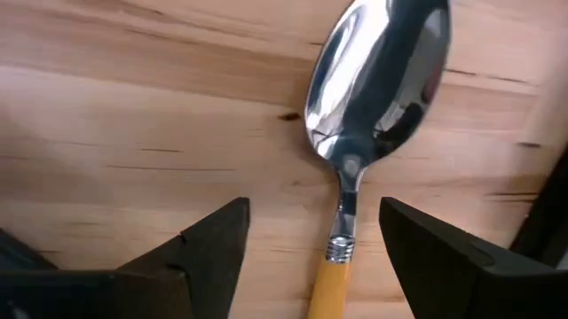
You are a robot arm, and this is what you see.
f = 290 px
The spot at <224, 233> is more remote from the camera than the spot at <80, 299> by 0.04 metres.
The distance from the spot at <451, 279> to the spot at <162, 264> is 0.06 metres.
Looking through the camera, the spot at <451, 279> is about 0.07 metres away.
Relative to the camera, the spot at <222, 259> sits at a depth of 0.07 metres.
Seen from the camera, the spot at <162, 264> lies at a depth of 0.06 metres.
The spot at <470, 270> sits 0.06 metres from the camera.
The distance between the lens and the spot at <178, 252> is 0.06 metres.
